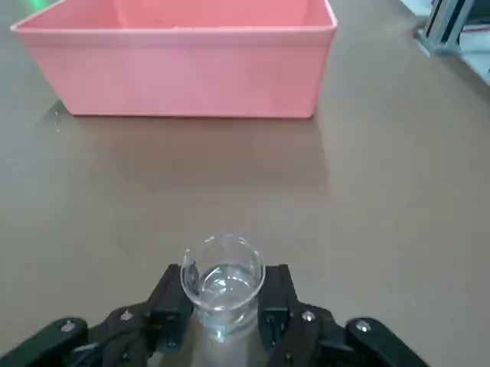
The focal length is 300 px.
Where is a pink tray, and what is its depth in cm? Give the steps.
Location: (150, 57)
Endpoints: (34, 58), (325, 58)
Size in pixels = 325 - 34 = 291 px
Actual size ≈ 29.9 cm
Distance = focal length * actual size / size in pixels = 300 * 29.9 / 291 = 30.8 cm
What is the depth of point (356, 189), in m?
0.266
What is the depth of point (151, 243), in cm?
23.2
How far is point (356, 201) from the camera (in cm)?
25.6
